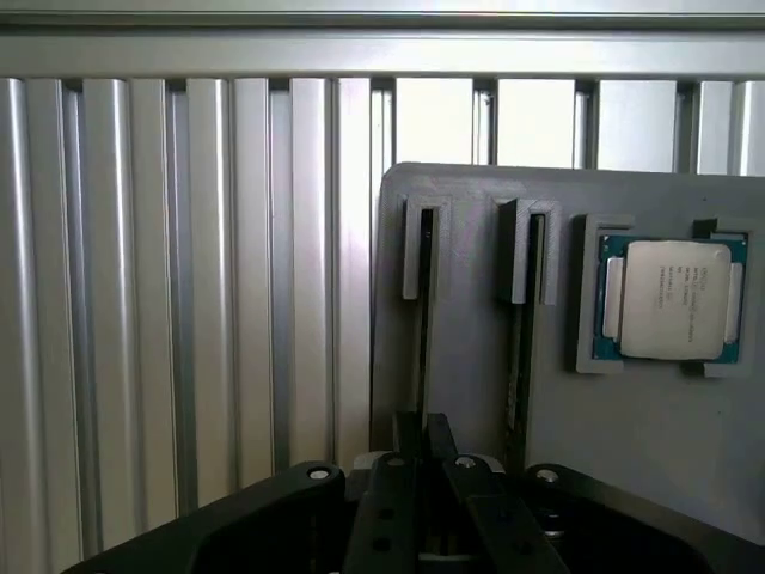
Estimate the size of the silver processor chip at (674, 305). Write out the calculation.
Real size ≈ 4.1 cm
Endpoints: (671, 358), (679, 241)
Size in the image = √((679 - 671)² + (358 - 241)²) = 117 px
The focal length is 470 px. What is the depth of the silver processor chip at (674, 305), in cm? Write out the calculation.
Depth = focal length × real size / size in the image = 470 × 4.1 / 117 = 16.5 cm
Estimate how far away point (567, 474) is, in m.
0.102
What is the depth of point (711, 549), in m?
0.074
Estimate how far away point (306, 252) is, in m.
0.186
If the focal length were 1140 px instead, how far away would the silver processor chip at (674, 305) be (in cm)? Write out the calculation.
Depth = focal length × real size / size in the image = 1140 × 4.1 / 117 = 39.9 cm
